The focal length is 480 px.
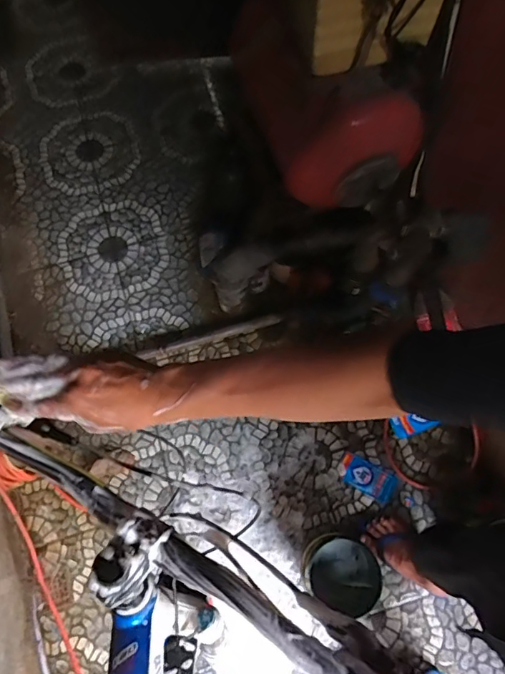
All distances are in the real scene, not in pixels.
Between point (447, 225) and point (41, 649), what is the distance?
4.381ft

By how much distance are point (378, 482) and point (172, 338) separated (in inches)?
27.72

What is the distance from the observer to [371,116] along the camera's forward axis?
3.122 ft

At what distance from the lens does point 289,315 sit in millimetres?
1447

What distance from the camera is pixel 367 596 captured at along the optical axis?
1.104 metres

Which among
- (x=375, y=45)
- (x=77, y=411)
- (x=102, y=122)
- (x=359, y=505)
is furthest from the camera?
(x=102, y=122)

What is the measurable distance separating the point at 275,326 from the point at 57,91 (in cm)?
121.4

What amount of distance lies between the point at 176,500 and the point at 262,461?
0.829ft

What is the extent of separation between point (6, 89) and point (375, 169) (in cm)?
150.0

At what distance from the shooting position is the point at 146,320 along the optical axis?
4.794ft

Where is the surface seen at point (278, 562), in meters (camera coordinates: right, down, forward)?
(0.066, 0.571, 1.226)

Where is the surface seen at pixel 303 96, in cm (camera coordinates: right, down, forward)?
(10.0, -47.1, 94.8)

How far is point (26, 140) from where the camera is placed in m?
1.666

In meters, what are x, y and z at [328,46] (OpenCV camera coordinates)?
(0.132, -0.502, 0.835)

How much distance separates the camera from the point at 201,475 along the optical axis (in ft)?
4.298

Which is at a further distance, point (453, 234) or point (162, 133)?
point (162, 133)

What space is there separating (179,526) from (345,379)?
1.010 meters

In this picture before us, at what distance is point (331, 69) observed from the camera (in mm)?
880

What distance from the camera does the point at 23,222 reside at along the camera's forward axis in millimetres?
1555

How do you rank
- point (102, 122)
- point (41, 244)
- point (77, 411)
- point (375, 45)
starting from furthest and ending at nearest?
point (102, 122) > point (41, 244) > point (375, 45) > point (77, 411)

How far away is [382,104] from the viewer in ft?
3.101

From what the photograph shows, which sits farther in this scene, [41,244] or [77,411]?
[41,244]

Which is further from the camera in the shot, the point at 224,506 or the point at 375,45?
the point at 224,506
